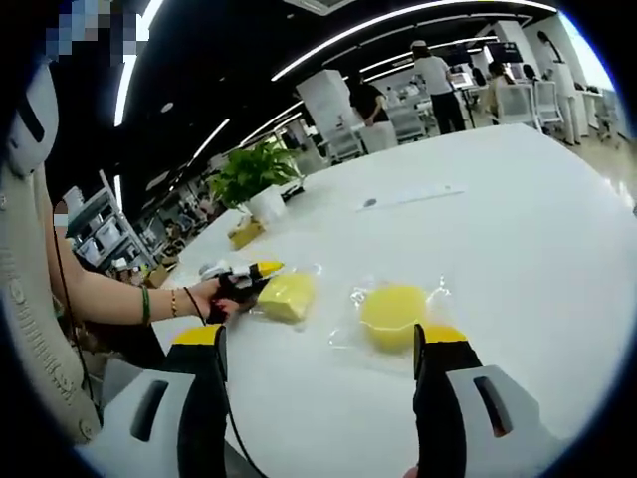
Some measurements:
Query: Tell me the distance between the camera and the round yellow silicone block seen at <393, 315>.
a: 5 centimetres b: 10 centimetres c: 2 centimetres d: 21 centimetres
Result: d
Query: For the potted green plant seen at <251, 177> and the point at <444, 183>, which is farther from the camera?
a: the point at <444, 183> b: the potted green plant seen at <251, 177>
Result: b
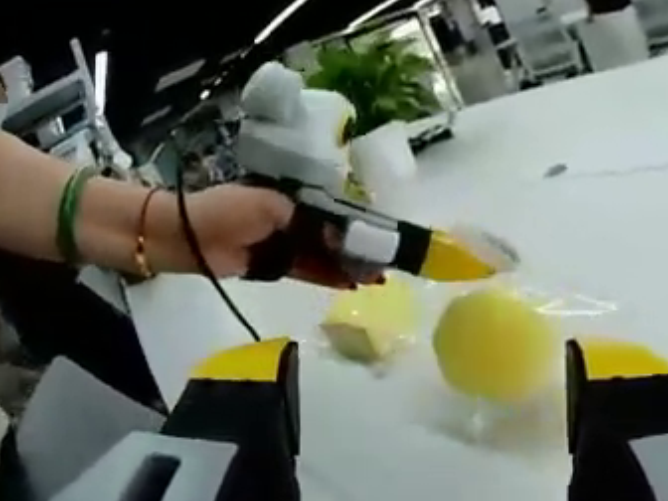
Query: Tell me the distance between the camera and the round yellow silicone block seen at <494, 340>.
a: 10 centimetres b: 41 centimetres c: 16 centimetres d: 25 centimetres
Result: d
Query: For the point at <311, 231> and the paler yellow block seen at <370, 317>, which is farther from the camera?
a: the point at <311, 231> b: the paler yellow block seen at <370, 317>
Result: b
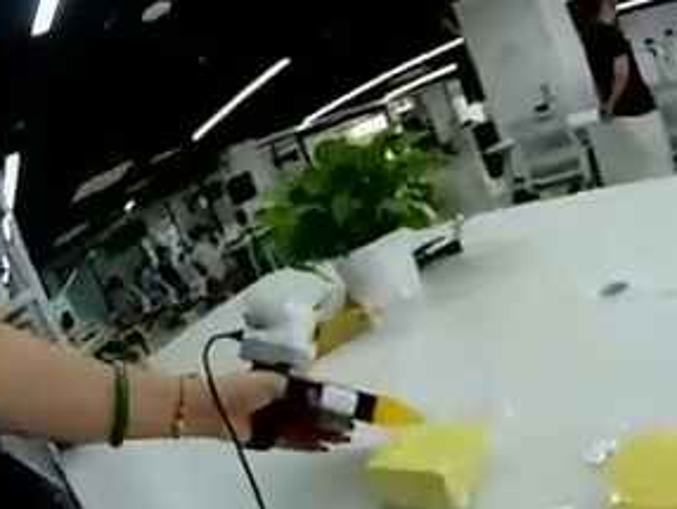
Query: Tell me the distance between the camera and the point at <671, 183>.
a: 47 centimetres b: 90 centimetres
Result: b
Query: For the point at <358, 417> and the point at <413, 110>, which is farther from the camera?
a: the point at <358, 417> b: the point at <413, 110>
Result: b
